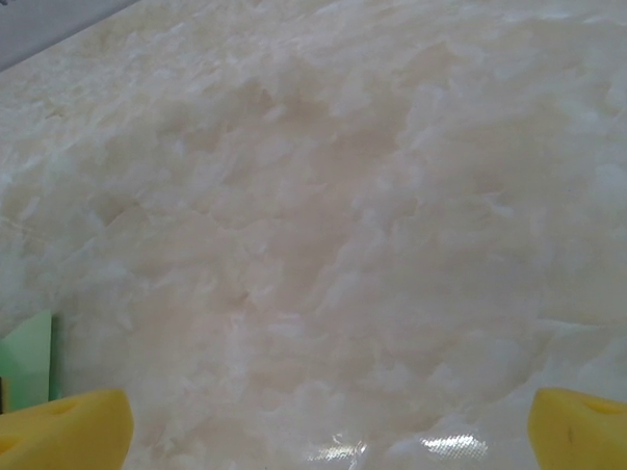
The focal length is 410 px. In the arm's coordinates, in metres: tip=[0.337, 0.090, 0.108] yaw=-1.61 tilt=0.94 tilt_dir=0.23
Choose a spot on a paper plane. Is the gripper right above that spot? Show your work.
Paper plane: at (27, 359)
Going straight down, the gripper lands at: (407, 424)
Error right in the picture ≈ -0.253 m
Error up in the picture ≈ 0.045 m
Picture right, in the arm's axes = (cos(yaw), sin(yaw)) = (cos(-1.61), sin(-1.61)) = (-0.039, -0.999)
Picture up, in the arm's axes = (-sin(yaw), cos(yaw)) = (0.999, -0.039)
Move = error right × picture right + error up × picture up = -0.253 × (-0.039, -0.999) + 0.045 × (0.999, -0.039) = (0.055, 0.251) m
Target = tip + move = (0.337, 0.090) + (0.055, 0.251) = (0.392, 0.341) m
Length of the move = √(0.055² + 0.251²) = 0.257 m
Lined up (within 0.02 m)? 0.257 ≥ 0.02, so no
